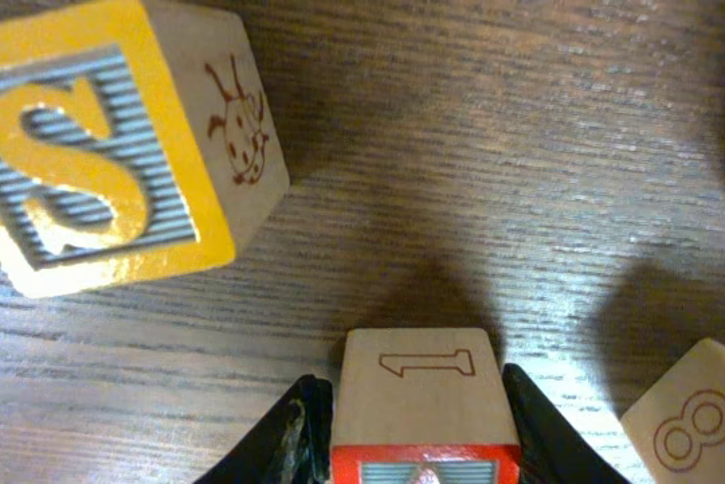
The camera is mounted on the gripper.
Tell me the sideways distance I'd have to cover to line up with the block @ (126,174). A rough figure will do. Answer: About 3 centimetres to the left.
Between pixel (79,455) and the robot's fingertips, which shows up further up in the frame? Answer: The robot's fingertips are further up in the frame.
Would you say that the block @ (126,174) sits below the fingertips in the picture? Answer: No.
